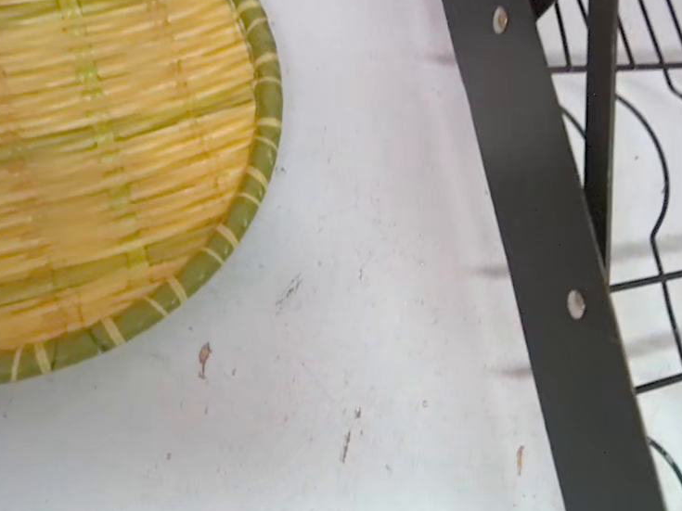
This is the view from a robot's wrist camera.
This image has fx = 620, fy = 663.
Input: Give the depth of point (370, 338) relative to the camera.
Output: I'd estimate 231 mm.
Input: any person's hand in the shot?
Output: No, none visible
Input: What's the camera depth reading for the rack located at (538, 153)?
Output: Looks like 195 mm.
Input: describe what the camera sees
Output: A round woven yellow tray with a green rim sits on a scuffed white surface, with a black metal frame and curved wires on the right.
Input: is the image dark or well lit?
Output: Brightly lit
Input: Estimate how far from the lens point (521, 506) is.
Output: The depth is 229 mm.
